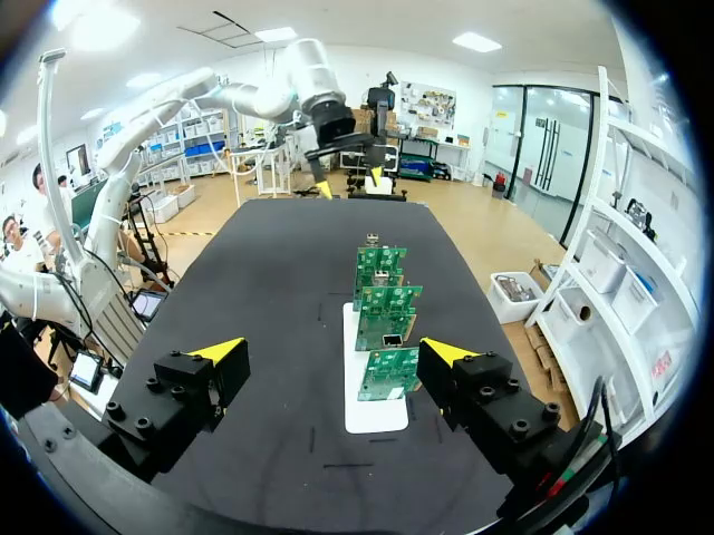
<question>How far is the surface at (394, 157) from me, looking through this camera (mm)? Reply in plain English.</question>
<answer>Measured from the camera, the surface at (394, 157) is 3282mm away.</answer>
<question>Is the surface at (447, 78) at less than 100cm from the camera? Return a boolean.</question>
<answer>False</answer>
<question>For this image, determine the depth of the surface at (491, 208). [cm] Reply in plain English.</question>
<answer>From where the picture was taken, the surface at (491, 208) is about 291.6cm away.</answer>
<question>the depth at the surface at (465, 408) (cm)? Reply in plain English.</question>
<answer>The surface at (465, 408) is at a depth of 6.0cm.</answer>
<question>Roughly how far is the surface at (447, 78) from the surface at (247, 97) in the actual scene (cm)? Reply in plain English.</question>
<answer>The surface at (447, 78) and the surface at (247, 97) sit about 441.2cm from each other.</answer>
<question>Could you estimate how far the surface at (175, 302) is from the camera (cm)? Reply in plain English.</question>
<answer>The surface at (175, 302) lies at roughly 39.0cm from the camera.</answer>
